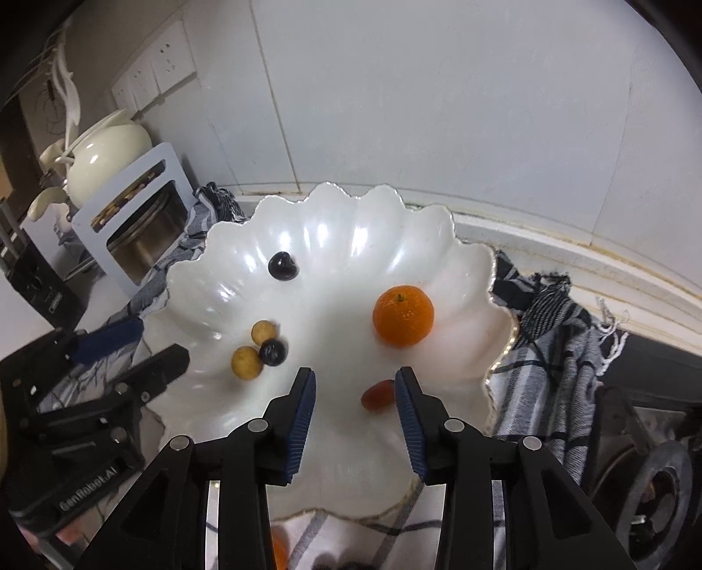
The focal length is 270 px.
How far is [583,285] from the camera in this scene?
21.8 centimetres

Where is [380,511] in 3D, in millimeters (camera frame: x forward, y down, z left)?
(90, 90, -11)

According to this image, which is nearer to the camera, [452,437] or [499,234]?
[452,437]

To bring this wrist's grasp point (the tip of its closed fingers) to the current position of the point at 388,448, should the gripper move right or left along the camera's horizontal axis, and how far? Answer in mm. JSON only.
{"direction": "right", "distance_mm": 19}

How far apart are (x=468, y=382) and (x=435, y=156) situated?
194 millimetres

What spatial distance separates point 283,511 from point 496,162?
29.3 centimetres

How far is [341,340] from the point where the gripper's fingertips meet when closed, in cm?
9.4

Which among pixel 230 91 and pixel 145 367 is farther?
pixel 230 91

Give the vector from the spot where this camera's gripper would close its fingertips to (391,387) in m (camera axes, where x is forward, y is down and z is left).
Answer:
(0.046, 0.021, -0.023)

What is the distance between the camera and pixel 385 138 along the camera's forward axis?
8.66 inches

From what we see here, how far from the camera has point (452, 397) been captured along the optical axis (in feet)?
0.496

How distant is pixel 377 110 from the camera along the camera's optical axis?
7.80 inches

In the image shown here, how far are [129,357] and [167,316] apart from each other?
0.126 m

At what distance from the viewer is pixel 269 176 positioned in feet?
1.010

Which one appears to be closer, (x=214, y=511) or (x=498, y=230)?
(x=214, y=511)

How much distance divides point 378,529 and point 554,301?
0.216 metres

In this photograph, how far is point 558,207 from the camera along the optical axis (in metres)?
0.192

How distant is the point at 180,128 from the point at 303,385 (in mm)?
409

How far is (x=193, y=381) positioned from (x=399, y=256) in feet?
0.705

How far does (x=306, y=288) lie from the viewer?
262mm

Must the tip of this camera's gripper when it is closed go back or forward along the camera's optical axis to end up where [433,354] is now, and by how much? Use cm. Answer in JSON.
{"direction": "forward", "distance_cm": 6.3}

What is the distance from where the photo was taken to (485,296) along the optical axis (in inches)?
6.69

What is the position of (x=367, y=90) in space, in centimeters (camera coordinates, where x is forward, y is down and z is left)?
(18.5, -18.6, -1.0)

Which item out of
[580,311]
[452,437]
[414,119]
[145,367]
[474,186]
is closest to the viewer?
[452,437]

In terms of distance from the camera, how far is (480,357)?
152mm

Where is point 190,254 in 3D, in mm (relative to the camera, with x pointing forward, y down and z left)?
(314, -64, 224)

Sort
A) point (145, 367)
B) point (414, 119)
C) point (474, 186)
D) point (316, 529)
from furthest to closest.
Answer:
point (474, 186), point (414, 119), point (316, 529), point (145, 367)
